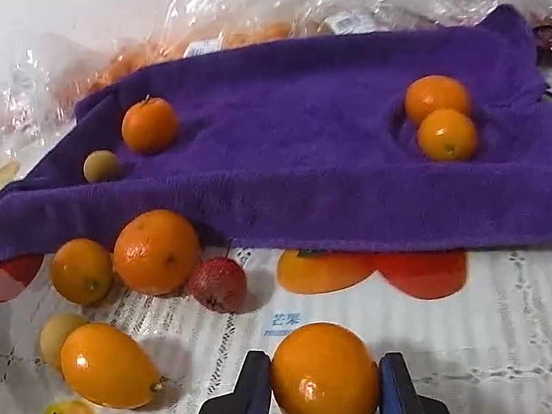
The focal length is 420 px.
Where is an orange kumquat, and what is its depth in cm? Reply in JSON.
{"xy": [325, 381], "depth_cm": 10.7}
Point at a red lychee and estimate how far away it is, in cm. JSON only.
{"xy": [218, 282], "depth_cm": 16.4}
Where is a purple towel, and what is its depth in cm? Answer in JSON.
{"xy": [317, 149], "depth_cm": 24.7}
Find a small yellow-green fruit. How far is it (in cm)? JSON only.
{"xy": [101, 166], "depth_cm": 25.7}
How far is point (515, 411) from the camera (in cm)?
12.3
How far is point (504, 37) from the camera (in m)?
0.27
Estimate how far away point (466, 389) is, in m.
0.13
